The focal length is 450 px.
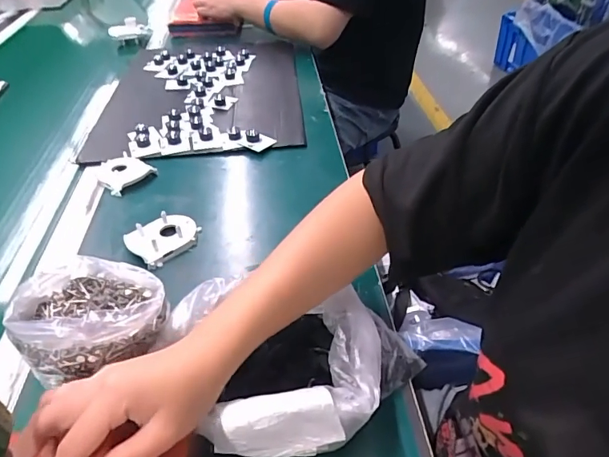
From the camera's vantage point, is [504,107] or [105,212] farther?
[105,212]

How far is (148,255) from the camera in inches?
20.44

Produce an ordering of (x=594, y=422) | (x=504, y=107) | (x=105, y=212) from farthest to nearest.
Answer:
(x=105, y=212) → (x=504, y=107) → (x=594, y=422)

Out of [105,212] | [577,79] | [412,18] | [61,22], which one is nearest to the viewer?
[577,79]

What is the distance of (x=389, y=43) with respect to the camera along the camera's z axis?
3.477ft

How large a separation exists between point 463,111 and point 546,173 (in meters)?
2.086

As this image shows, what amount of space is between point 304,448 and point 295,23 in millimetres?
921

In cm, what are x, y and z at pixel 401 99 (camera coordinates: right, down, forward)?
(25.9, -34.7, 121.5)

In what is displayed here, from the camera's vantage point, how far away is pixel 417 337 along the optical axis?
0.600 m

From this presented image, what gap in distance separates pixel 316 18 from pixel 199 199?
24.31 inches

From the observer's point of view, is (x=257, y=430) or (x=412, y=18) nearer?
(x=257, y=430)

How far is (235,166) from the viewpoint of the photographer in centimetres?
67.1

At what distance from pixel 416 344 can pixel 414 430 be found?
234mm

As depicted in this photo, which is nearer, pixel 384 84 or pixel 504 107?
pixel 504 107

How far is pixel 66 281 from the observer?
0.392 meters

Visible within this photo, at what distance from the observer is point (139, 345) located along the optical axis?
1.200 feet

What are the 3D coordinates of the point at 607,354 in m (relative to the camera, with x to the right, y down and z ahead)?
(0.142, 0.059, 0.213)

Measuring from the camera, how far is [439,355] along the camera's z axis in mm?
584

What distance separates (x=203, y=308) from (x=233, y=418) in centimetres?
11.4

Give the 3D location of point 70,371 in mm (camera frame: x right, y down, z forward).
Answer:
(-171, 105, 332)

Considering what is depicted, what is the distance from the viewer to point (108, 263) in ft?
1.264

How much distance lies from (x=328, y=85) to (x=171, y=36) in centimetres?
38.8

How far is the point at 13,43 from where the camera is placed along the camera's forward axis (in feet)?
4.675
